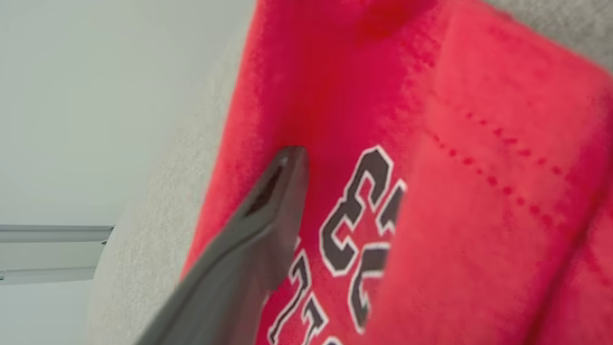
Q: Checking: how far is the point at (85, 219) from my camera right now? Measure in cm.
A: 127.2cm from the camera.
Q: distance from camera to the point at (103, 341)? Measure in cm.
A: The point at (103, 341) sits about 44.6cm away.
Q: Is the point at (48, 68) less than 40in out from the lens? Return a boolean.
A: true
